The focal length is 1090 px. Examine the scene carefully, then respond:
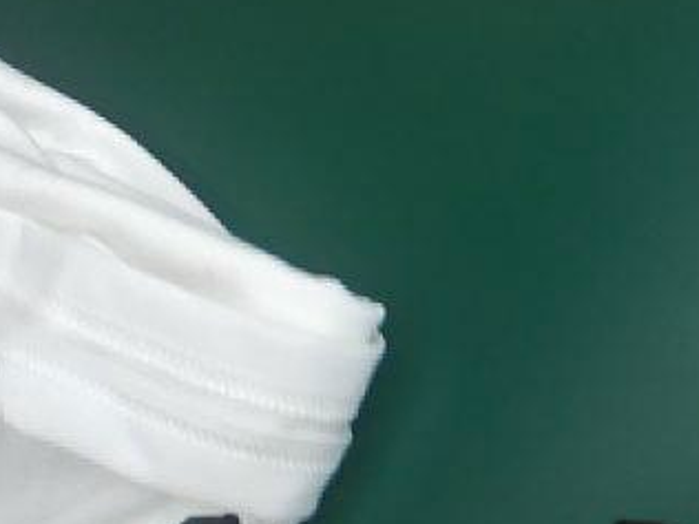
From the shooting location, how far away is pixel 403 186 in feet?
1.02

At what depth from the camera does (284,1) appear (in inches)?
13.40

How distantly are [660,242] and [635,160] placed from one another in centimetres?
2.3

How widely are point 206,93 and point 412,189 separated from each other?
0.08 metres

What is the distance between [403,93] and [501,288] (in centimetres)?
6.8

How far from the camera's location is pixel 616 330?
0.905ft

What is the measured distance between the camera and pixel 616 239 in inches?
11.10

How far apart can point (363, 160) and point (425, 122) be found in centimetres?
2.1

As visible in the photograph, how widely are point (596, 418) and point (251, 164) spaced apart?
129 mm

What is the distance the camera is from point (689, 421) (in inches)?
10.38

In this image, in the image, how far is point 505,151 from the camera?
0.30 meters

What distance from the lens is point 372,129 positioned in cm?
31.9

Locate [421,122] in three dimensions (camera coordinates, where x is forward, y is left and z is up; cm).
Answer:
(31.3, -2.1, 4.0)

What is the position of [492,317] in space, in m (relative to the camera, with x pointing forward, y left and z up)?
(0.287, -0.038, -0.015)

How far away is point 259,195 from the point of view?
0.33 meters

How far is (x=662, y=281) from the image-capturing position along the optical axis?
27.7cm

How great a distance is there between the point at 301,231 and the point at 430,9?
0.07 meters

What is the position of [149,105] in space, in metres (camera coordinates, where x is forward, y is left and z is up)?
(0.350, 0.062, 0.049)
